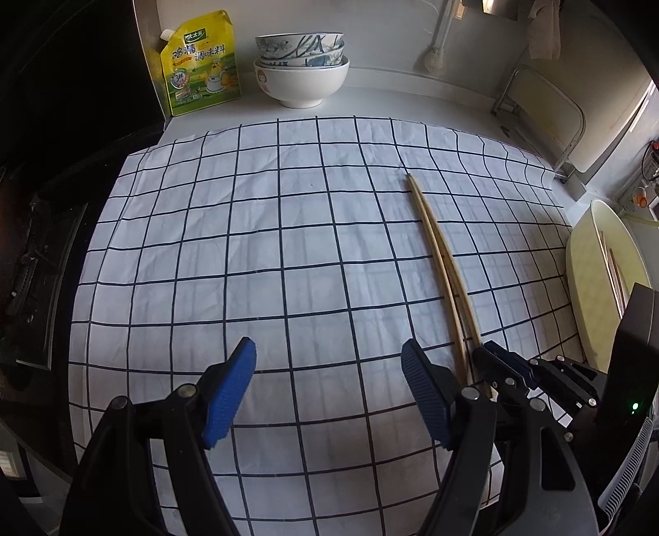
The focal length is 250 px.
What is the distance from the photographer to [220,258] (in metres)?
0.20

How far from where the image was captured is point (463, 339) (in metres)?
0.18

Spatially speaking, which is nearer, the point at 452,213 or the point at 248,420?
the point at 248,420

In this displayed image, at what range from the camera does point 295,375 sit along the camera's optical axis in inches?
6.50

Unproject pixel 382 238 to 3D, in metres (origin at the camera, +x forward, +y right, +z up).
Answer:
(0.218, 0.047, 0.034)

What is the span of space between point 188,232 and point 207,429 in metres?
0.19

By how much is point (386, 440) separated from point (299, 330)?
103 millimetres

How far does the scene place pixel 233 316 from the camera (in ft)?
0.59

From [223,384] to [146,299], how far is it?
0.15 meters

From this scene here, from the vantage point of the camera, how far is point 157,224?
0.21 metres

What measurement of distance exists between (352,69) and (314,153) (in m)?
0.24

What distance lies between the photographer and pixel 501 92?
349 millimetres

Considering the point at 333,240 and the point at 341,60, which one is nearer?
the point at 333,240

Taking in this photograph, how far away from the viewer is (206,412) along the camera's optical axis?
69 millimetres

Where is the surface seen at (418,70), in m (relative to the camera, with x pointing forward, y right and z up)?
(0.338, 0.170, 0.392)

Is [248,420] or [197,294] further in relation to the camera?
[197,294]

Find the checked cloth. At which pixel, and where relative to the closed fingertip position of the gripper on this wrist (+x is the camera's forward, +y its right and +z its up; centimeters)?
(288, 248), offset (7.7, -3.3, 5.9)

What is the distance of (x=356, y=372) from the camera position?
0.553 feet
